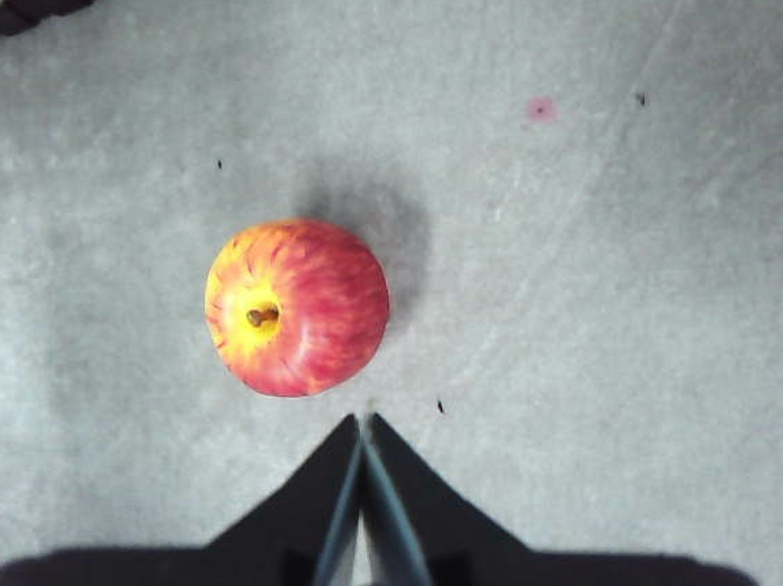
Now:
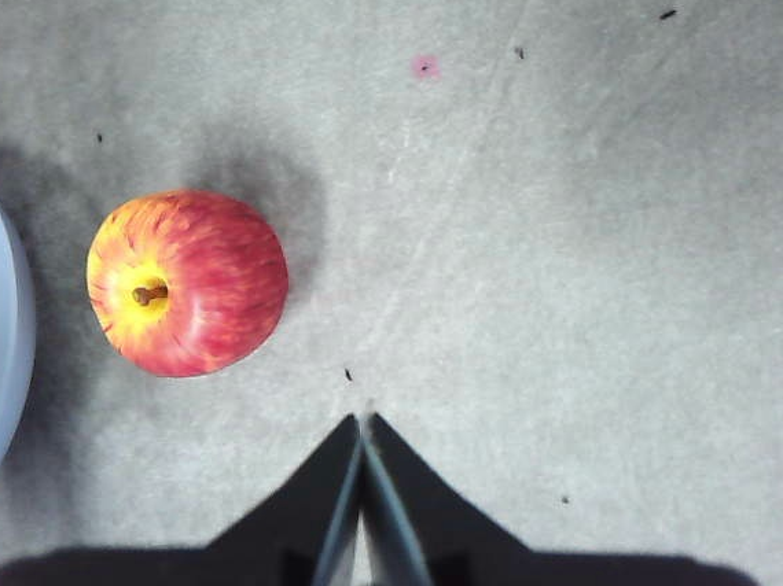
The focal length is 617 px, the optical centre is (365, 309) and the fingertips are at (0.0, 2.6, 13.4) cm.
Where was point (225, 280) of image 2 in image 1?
[334, 308]
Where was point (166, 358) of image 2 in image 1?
[273, 378]
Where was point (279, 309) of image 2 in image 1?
[379, 338]
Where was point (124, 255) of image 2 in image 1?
[242, 279]
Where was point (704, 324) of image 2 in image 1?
out of view
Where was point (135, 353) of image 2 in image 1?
[243, 371]
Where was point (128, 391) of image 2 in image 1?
[227, 403]
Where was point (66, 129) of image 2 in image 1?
[189, 154]
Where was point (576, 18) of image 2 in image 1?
[703, 67]
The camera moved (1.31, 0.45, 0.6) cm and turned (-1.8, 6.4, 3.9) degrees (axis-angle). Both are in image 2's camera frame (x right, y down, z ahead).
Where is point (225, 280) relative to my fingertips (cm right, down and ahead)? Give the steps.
Match in image 1: (334, 308)
Lens distortion: small
Corrected for the turn = (334, 308) rotated by (1.8, -6.4, -3.9) degrees = (264, 293)
Disparity in x = 264 − 225 = 39 px
Pixels from centre = 264 − 365 = -101 px
Depth = (focal length × move right − pixels from centre × move ahead) / disparity = (617 × 1.31 − (-101) × 0.6) / 39 = (808.27 − (-60.6)) / 39 = 868.87 / 39 = 22.3 cm
Right of the camera = (x − centre x) × depth / focal length = (225 − 365) × 22.3 / 617 = -5.1 cm
Down from the camera = (y − centre y) × depth / focal length = (280 − 309) × 22.3 / 617 = -1.0 cm
Offset = (right, down, depth) − fingertips = (-5.1, -1.0, 22.3) − (0.0, 2.6, 13.4) = (-5.1, -3.6, 8.9) cm
Would the fingertips close on that exact spot? no
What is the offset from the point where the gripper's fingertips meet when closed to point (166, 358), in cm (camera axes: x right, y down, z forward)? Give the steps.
Match in image 1: (273, 378)
Lens distortion: small
Corrected for the turn = (273, 378) rotated by (1.8, -6.4, -3.9) degrees = (206, 368)
Disparity in x = 206 − 166 = 40 px
Pixels from centre = 206 − 365 = -159 px
Depth = (focal length × move right − pixels from centre × move ahead) / disparity = (617 × 1.31 − (-159) × 0.6) / 40 = (808.27 − (-95.4)) / 40 = 903.67 / 40 = 22.6 cm
Right of the camera = (x − centre x) × depth / focal length = (166 − 365) × 22.6 / 617 = -7.3 cm
Down from the camera = (y − centre y) × depth / focal length = (358 − 309) × 22.6 / 617 = 1.8 cm
Offset = (right, down, depth) − fingertips = (-7.3, 1.8, 22.6) − (0.0, 2.6, 13.4) = (-7.3, -0.8, 9.2) cm
Would the fingertips close on that exact spot? no
